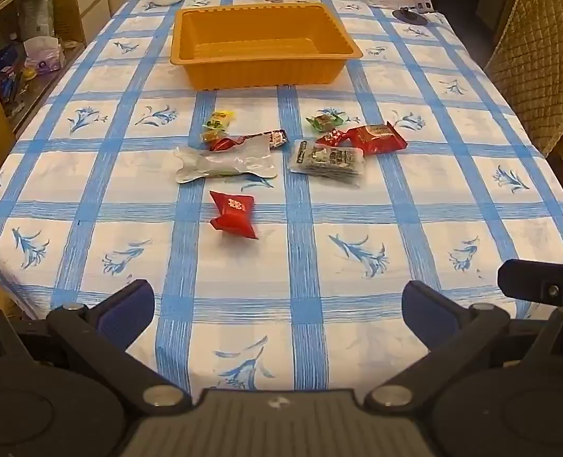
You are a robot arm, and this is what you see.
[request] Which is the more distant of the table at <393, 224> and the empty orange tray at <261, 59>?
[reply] The empty orange tray.
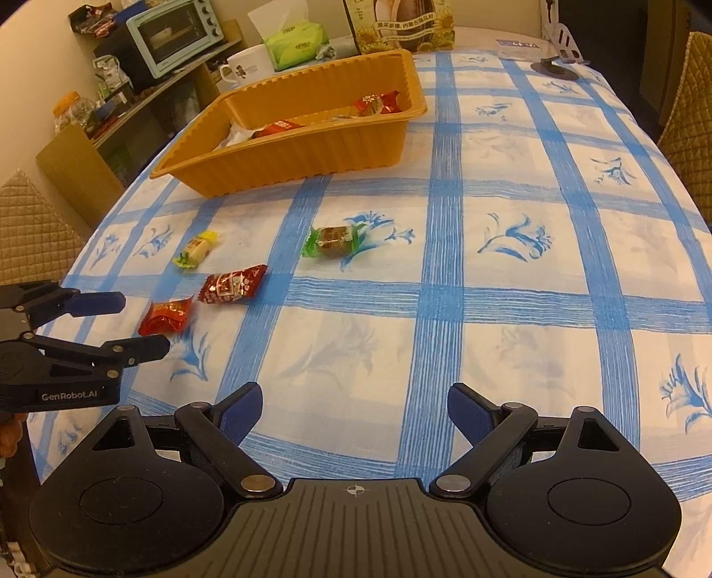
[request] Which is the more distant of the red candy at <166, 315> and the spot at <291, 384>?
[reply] The red candy at <166, 315>.
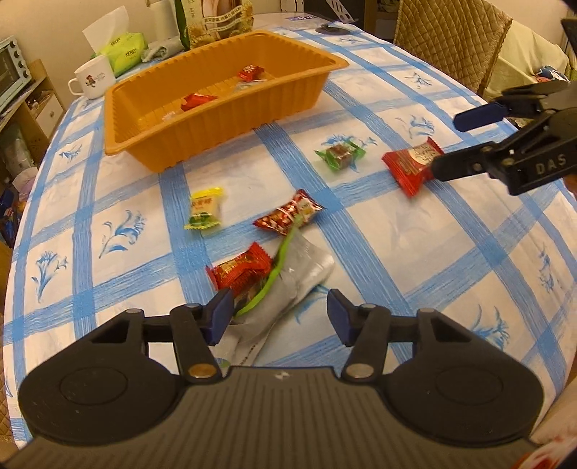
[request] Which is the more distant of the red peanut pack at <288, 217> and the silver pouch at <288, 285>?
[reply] The red peanut pack.
